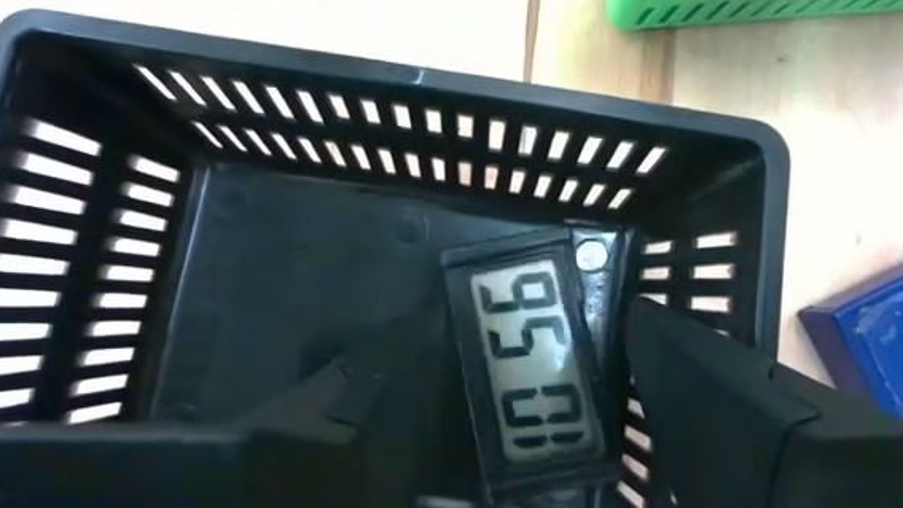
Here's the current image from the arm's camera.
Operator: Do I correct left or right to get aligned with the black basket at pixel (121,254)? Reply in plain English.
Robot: In this image, the black basket at pixel (121,254) sits on the gripper's left.
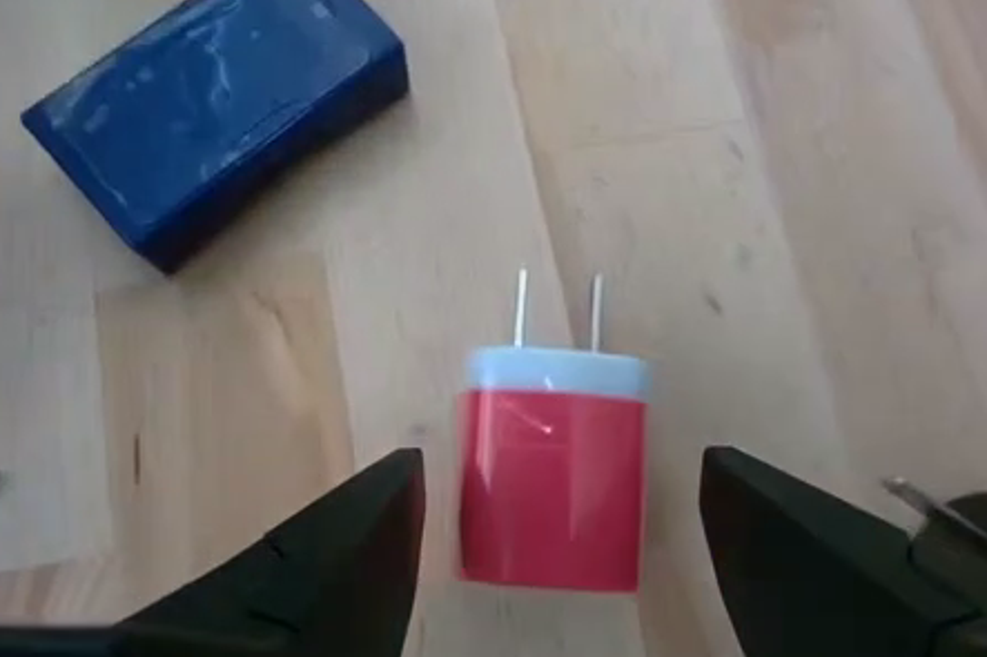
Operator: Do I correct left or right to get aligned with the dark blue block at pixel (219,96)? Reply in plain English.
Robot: In this image, the dark blue block at pixel (219,96) sits on the gripper's left.
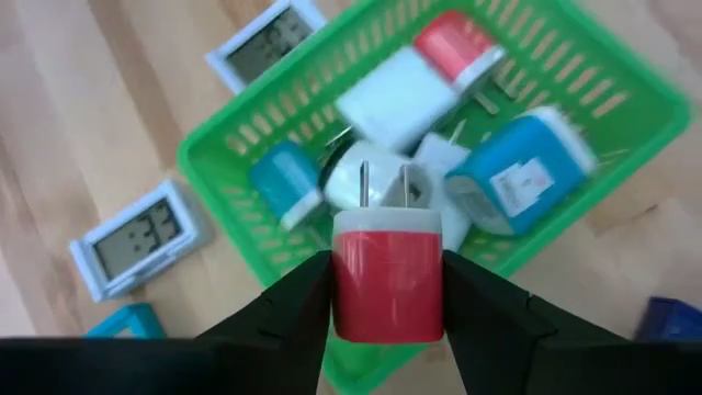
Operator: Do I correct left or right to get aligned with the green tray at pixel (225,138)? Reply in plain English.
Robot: In this image, the green tray at pixel (225,138) sits on the gripper's left.
